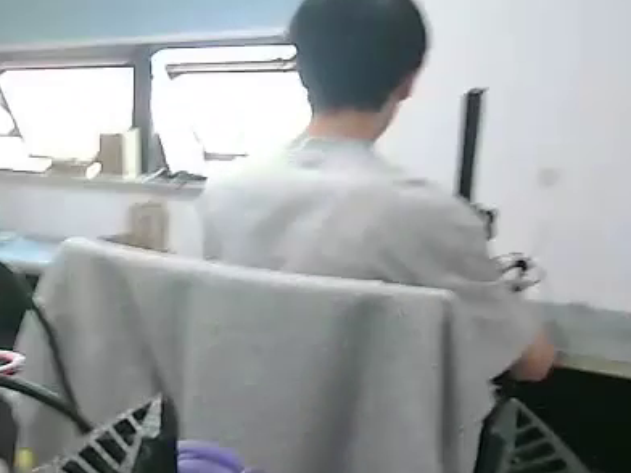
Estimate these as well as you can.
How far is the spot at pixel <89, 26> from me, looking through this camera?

Roughly 2.425 m

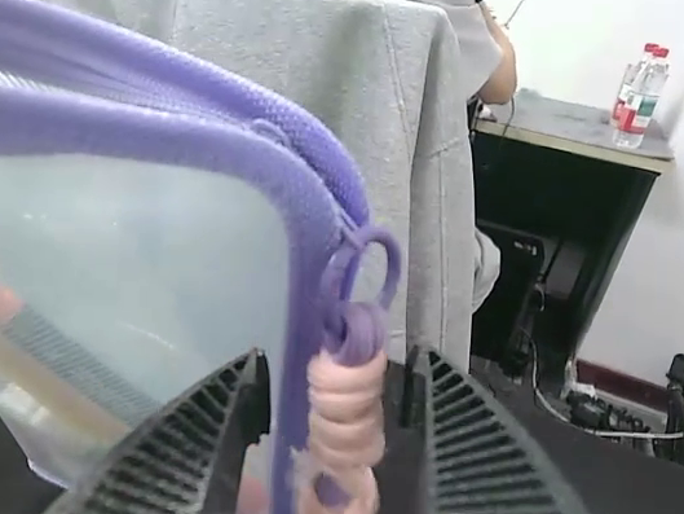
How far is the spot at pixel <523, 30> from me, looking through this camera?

Roughly 1.664 m

